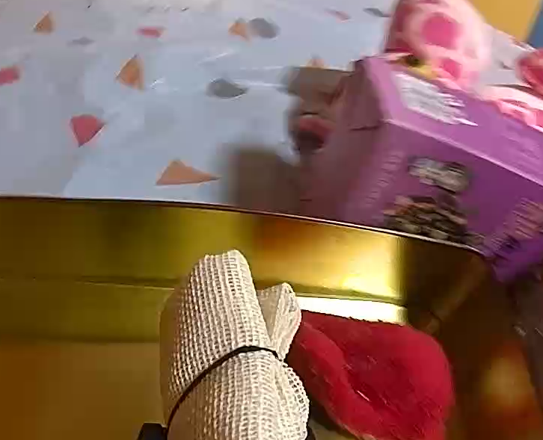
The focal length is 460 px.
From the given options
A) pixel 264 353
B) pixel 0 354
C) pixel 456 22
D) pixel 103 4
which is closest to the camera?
pixel 264 353

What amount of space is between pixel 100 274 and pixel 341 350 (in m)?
0.11

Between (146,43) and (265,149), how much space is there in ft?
0.52

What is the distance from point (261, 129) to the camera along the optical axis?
0.31 m

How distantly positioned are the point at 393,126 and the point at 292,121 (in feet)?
0.55

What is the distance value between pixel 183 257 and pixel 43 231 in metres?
0.06

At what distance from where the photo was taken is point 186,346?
11.3cm

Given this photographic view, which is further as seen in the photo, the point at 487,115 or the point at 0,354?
the point at 487,115

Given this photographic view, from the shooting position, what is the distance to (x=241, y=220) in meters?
0.18

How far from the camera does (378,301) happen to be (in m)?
0.23

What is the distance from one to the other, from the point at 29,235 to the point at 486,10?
0.89m

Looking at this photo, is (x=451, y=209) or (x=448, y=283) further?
(x=448, y=283)

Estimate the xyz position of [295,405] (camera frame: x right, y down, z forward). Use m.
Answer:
(0.006, 0.044, 0.104)

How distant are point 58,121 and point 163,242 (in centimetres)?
14.9

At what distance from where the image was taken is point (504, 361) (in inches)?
7.00

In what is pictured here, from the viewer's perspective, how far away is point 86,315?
186 mm

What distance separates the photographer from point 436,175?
177 millimetres

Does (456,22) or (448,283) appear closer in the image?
(448,283)

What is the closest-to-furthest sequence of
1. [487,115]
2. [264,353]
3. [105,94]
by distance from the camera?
[264,353]
[487,115]
[105,94]

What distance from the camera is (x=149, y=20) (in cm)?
39.9

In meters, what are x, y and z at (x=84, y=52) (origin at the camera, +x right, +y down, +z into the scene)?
(-0.145, -0.143, 0.336)

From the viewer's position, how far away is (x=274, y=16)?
18.31 inches

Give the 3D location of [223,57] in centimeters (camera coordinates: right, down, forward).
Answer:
(-3.8, -14.1, 37.5)
